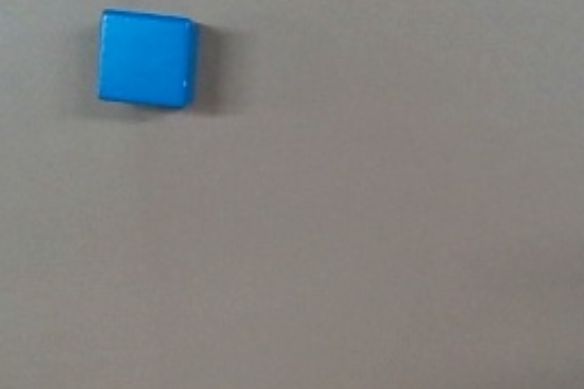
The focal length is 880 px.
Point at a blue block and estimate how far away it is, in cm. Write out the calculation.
Position in the image: (150, 62)
Endpoints: (98, 55), (197, 64)
Apparent span = √((197 - 98)² + (64 - 55)²) = 99 px
Actual span ≈ 5.6 cm
Distance from the camera = focal length · actual span / apparent span = 880 · 5.6 / 99 = 49.8 cm
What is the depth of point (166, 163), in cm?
54.9
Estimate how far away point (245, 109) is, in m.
0.540
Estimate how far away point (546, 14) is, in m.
0.522
